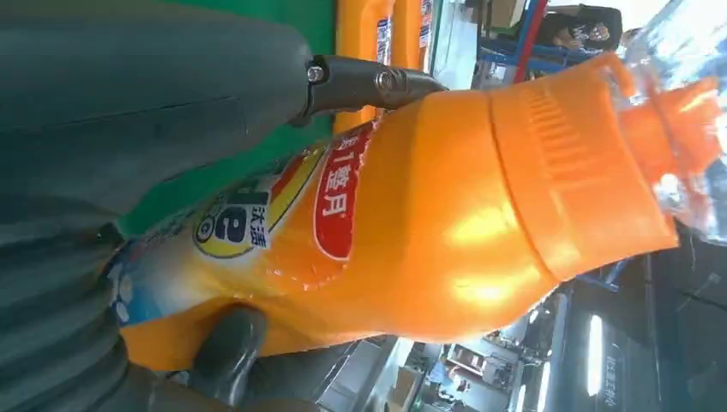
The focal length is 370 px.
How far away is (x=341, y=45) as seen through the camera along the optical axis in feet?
1.43

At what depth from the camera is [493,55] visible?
6.879 feet
